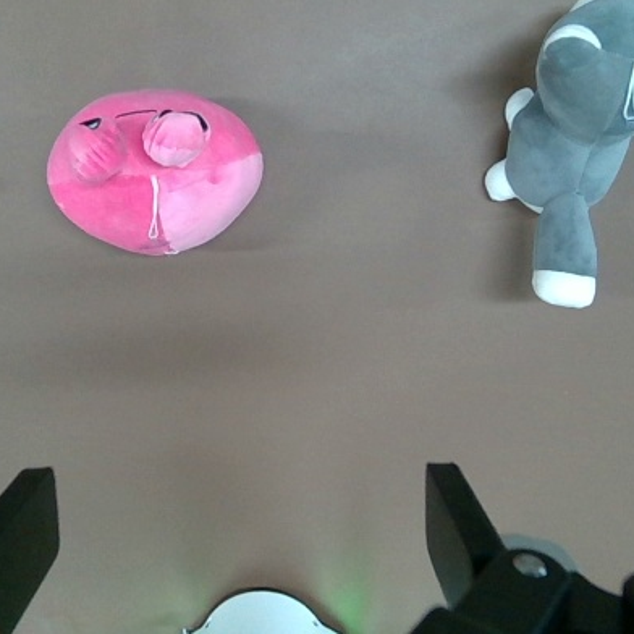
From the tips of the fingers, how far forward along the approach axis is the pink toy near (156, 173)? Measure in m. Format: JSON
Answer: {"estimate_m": 0.345}
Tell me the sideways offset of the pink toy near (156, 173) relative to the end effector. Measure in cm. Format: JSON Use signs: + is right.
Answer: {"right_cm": -8.7}
